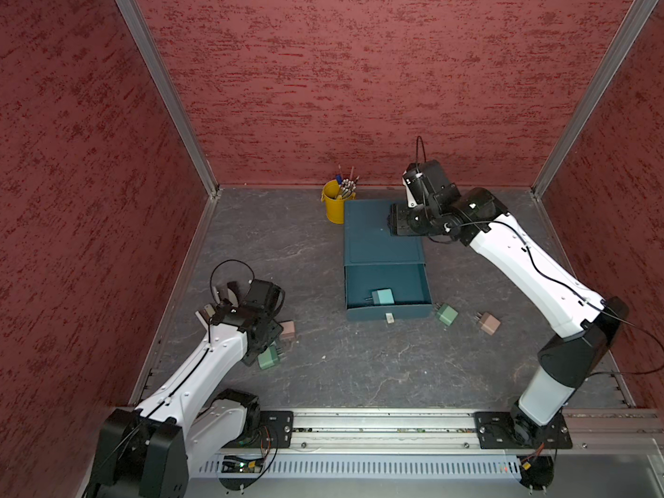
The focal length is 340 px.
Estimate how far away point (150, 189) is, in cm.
91.3
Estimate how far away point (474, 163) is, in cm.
118.8
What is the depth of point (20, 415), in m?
0.568
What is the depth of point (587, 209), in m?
1.022
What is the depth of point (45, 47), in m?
0.606
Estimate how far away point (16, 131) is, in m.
0.555
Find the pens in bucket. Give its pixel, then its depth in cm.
(348, 186), 100.4 cm
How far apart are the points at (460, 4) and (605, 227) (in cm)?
70.2
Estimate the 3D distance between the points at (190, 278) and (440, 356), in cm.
74.3
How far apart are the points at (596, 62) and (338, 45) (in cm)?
69.5
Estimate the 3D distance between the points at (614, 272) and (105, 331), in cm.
125.2
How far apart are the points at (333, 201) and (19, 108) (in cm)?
69.9
